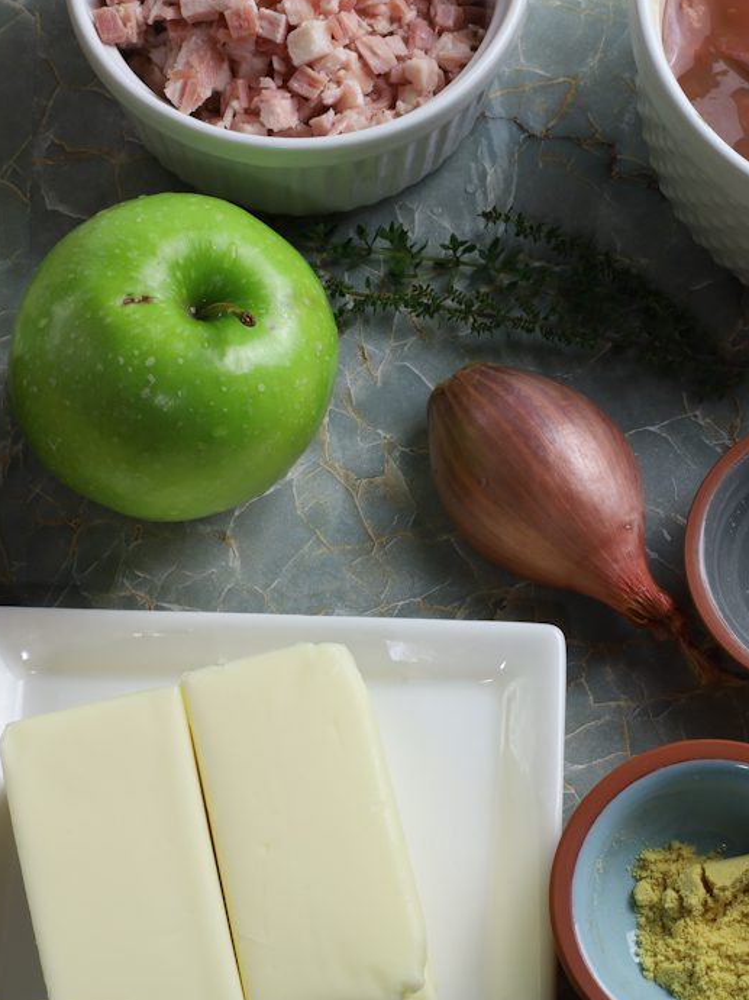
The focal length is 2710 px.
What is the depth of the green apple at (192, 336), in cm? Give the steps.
Edge pixels: (8, 357), (338, 357)
Actual size ≈ 7.2 cm
Size in pixels = 338 - 8 = 330 px
Distance = focal length · actual size / size in pixels = 2710 · 7.2 / 330 = 59.1 cm
